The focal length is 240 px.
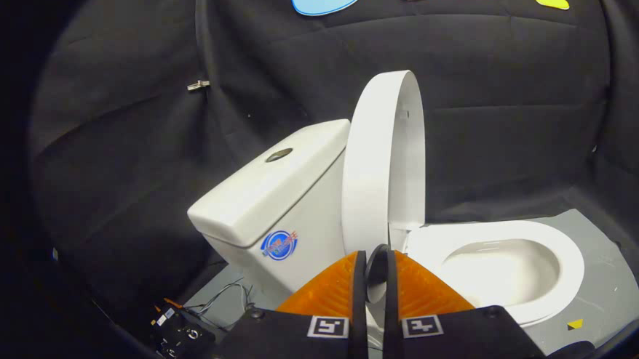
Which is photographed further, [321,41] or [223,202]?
[321,41]

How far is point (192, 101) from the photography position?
0.942 metres

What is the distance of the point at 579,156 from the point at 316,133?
0.965 metres

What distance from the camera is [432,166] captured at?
0.782 meters

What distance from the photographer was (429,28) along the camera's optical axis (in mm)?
528

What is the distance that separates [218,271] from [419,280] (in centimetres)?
126.6

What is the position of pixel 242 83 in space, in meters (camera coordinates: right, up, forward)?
(-0.358, 0.456, 0.927)

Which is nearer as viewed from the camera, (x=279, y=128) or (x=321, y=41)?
(x=321, y=41)

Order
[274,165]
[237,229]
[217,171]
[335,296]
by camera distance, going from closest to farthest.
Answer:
[335,296] < [237,229] < [274,165] < [217,171]

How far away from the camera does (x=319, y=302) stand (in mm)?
95

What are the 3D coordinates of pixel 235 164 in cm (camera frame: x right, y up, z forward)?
(-44.2, 7.9, 119.0)

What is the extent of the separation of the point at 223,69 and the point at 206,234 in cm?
97.3

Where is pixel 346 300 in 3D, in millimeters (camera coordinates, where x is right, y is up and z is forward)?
(9, -63, 96)

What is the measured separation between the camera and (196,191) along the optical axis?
40.99 inches

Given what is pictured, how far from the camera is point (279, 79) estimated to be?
0.847 metres

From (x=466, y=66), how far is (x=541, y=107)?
0.311m

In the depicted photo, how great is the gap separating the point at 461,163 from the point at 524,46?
53.6 centimetres

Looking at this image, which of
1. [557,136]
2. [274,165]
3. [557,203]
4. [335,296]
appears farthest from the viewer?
[557,203]

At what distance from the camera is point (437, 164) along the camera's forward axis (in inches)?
30.42

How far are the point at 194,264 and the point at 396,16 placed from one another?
58.25 inches

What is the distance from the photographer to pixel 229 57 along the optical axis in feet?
2.922

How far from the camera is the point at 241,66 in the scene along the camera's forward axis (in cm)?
88.6

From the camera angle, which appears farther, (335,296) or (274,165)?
(274,165)
